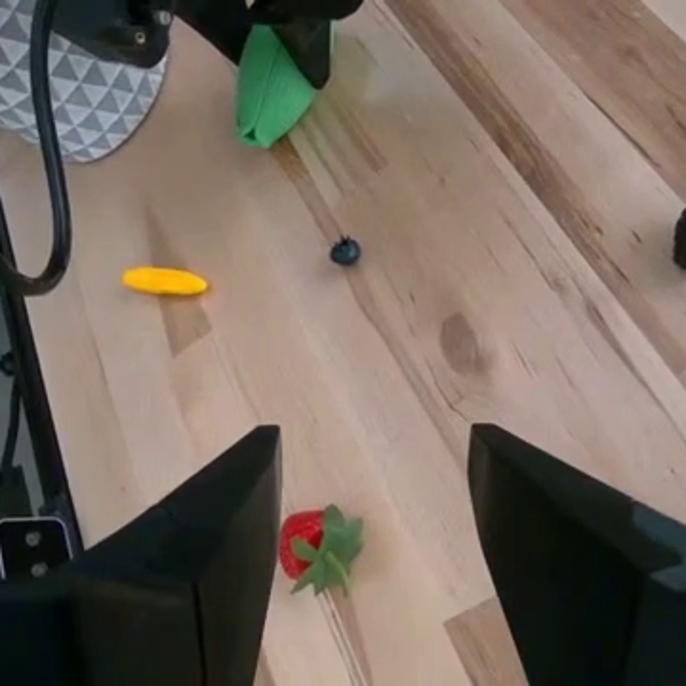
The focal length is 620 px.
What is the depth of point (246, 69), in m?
0.335
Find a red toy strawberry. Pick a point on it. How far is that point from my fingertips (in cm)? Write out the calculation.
Where the fingertips would meet: pixel (383, 449), depth ≈ 10.9 cm
Red toy strawberry: pixel (319, 536), depth ≈ 26.8 cm
Ahead = object depth − fingertip depth = 26.8 − 10.9 = 15.9 cm
Right of the fingertips ≈ -1.3 cm
Down from the fingertips ≈ 6.5 cm
Straight-line distance = √(ahead² + right² + down²) = √(15.9² + (-1.3)² + 6.5²) = 17.2 cm
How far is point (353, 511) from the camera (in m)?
0.287
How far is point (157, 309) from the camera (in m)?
0.378
